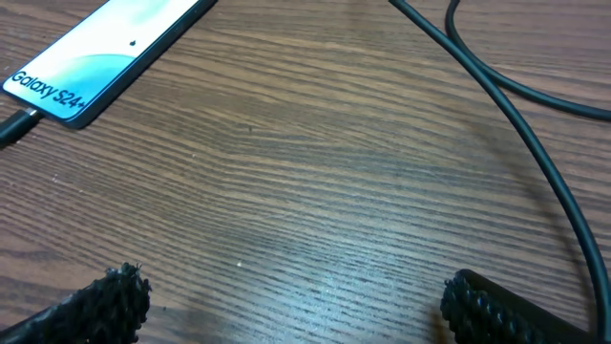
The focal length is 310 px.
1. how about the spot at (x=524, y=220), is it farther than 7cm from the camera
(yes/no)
Yes.
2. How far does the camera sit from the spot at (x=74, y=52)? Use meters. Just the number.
0.204
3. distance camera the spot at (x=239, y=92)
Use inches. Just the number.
7.1
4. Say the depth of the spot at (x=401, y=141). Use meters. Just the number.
0.151
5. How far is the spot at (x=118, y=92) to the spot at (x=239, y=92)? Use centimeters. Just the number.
7.6
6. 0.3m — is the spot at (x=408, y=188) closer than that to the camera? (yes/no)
Yes.
